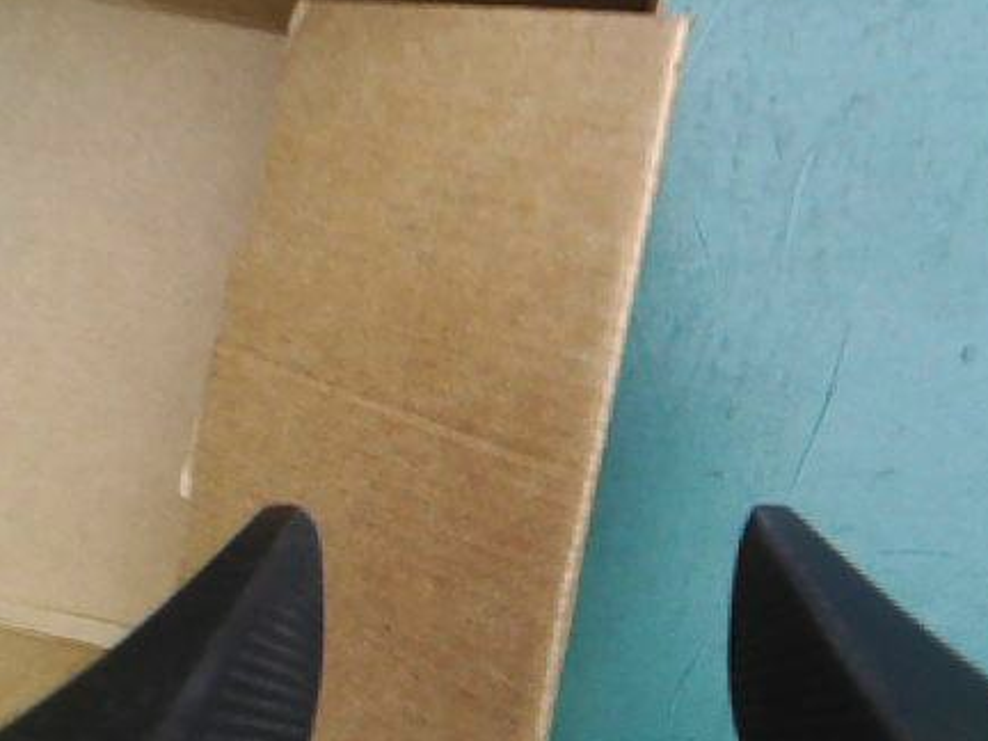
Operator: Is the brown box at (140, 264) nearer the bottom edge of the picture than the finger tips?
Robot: No.
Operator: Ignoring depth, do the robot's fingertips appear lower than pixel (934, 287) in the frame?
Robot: Yes.
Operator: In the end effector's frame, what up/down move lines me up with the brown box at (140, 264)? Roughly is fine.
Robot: Down 0.03 metres.
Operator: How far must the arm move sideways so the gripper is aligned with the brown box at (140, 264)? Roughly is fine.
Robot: Left 0.10 metres.
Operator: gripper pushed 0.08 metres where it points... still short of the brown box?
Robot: Yes.
